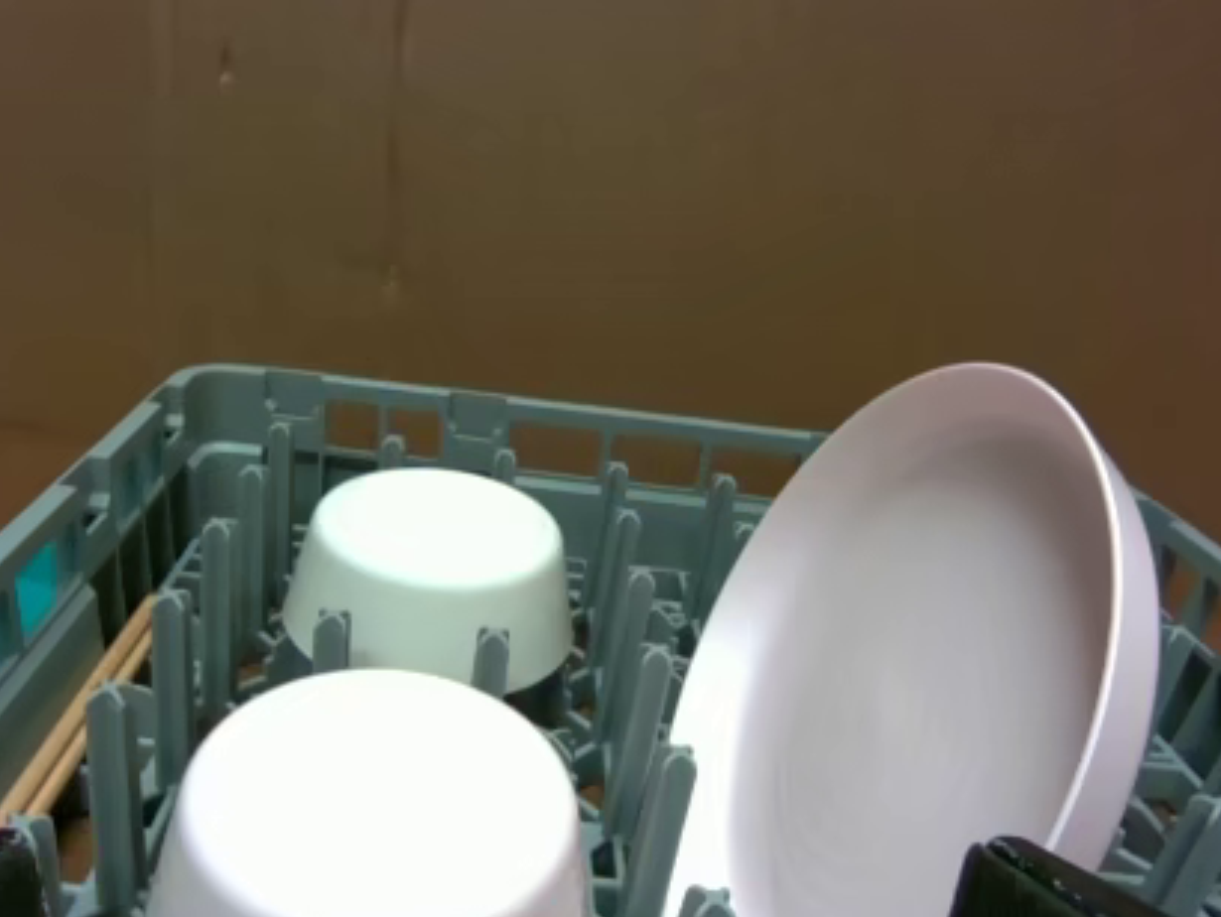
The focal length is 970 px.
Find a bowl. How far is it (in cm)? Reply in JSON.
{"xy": [433, 546], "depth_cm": 35.7}
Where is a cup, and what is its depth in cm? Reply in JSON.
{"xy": [373, 838], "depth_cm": 22.3}
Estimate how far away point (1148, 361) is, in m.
0.54
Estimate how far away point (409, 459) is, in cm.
49.6
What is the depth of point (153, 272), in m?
0.59
